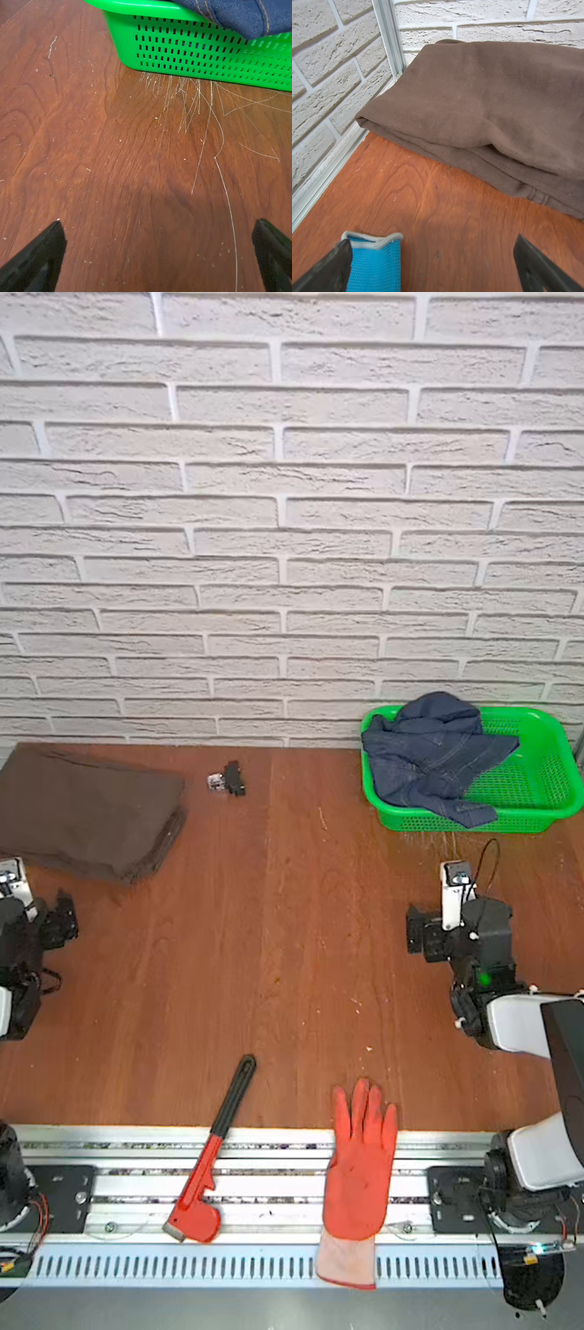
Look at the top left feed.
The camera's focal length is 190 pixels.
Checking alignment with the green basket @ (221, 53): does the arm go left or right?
right
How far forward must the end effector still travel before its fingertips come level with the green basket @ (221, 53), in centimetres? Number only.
15.5
